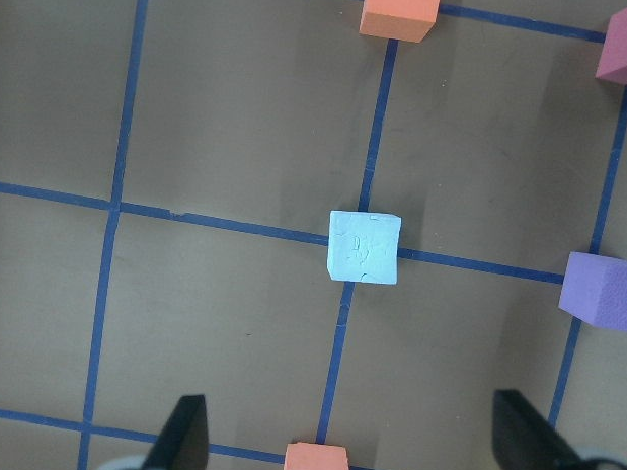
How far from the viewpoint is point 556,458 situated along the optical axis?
110mm

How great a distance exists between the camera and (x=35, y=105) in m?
0.453

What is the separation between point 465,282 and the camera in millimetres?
473

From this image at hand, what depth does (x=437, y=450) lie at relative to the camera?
493 mm

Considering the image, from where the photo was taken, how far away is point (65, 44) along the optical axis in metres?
0.447

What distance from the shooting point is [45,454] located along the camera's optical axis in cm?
49.4

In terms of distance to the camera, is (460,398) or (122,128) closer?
(122,128)

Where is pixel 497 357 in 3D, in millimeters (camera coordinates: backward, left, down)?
(-482, -188, 125)

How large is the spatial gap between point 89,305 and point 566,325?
0.483 metres

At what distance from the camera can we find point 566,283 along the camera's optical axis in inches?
18.37

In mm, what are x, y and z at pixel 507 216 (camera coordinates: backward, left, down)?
(-466, -192, -19)

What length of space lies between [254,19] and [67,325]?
0.356m

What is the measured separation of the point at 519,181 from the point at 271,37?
0.277 m

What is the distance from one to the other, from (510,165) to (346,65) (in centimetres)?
18.6

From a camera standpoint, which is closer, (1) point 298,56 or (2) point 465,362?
(1) point 298,56

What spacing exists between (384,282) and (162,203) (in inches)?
9.00

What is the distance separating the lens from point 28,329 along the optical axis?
18.82 inches

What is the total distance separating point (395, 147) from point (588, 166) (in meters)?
0.190

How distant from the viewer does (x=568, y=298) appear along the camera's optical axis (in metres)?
0.461

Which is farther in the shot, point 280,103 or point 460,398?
point 460,398

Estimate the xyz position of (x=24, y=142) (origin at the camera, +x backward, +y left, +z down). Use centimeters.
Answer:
(-45.7, 28.2, -9.1)
